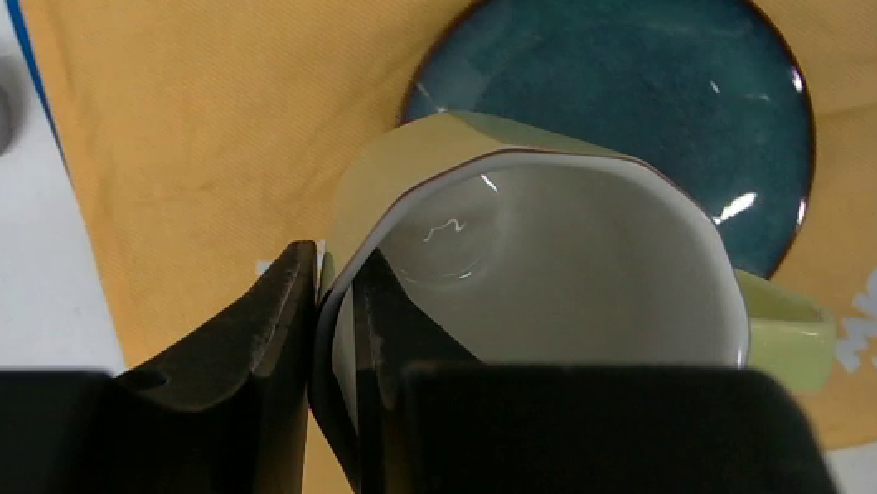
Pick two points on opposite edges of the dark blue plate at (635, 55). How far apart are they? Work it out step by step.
Physical span ≈ 18.9 cm
Edges: (470, 9), (813, 160)
Apparent span = √((813 − 470)² + (160 − 9)²) = 375 px
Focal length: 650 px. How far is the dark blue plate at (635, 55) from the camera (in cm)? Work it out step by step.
Depth = focal length × physical span ÷ apparent span = 650 × 18.9 ÷ 375 = 32.8 cm
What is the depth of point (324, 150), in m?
0.349
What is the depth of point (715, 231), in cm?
11.9
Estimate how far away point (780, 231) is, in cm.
33.2
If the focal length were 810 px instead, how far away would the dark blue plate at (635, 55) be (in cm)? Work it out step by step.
Depth = focal length × physical span ÷ apparent span = 810 × 18.9 ÷ 375 = 40.8 cm
